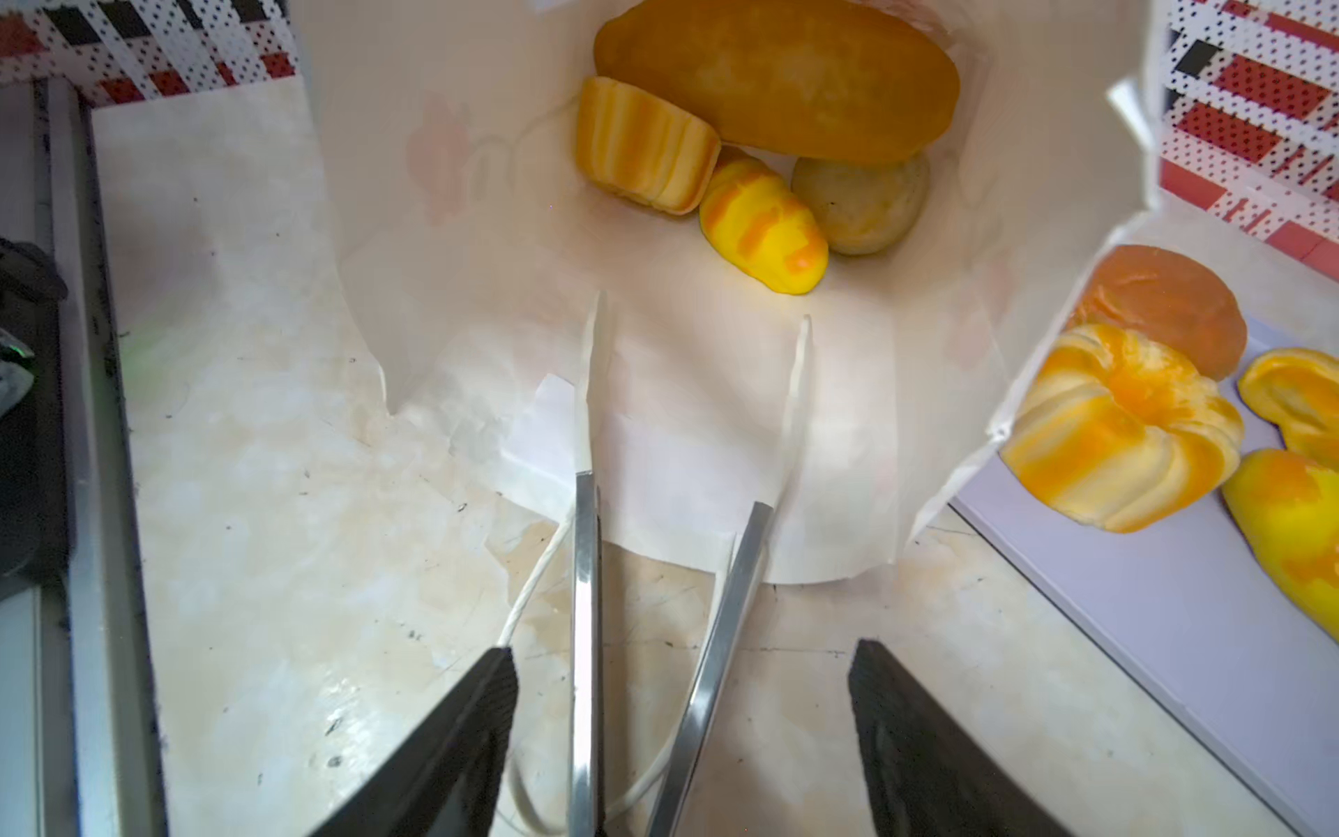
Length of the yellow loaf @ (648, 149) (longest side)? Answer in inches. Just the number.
2.7
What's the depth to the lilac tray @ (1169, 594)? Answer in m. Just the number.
0.206
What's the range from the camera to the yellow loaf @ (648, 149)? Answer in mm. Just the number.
230
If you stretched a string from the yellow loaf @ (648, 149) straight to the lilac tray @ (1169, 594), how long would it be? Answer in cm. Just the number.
30.3
